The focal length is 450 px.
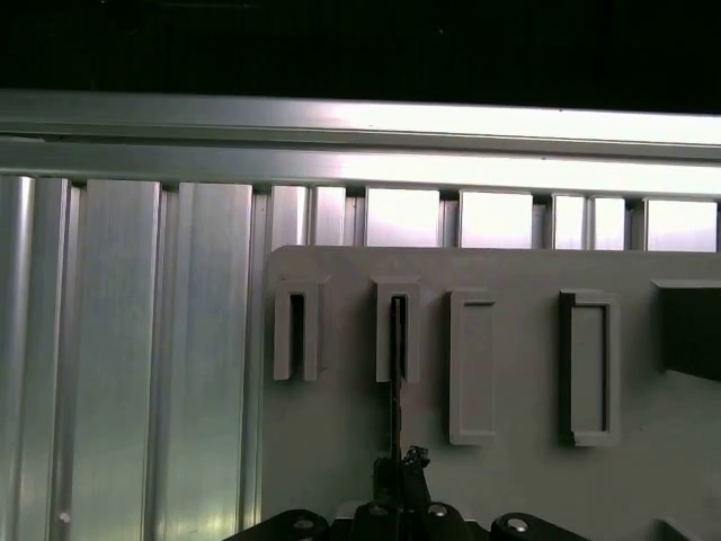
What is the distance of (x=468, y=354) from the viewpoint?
17.3cm

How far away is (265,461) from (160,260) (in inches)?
3.68

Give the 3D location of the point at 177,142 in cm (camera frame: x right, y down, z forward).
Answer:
(-7.6, -5.6, 18.6)

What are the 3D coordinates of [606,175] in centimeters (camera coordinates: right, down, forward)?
(10.6, -4.3, 18.9)

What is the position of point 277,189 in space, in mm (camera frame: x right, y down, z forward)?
(-34, -36, 187)

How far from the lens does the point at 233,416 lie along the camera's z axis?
18.5 cm

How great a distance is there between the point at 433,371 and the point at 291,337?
6.0 centimetres

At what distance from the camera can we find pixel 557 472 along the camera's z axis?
18.2cm

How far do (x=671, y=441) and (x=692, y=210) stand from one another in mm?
98

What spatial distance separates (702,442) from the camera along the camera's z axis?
18.3 centimetres

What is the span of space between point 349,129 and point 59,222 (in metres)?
0.13

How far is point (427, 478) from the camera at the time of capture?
18.2cm

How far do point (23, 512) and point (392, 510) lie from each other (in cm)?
17.2

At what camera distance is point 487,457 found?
182 mm

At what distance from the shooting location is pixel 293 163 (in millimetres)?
187

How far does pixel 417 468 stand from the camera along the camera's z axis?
0.470 ft

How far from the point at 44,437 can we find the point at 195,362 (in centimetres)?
7.1

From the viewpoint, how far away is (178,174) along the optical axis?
0.19 m
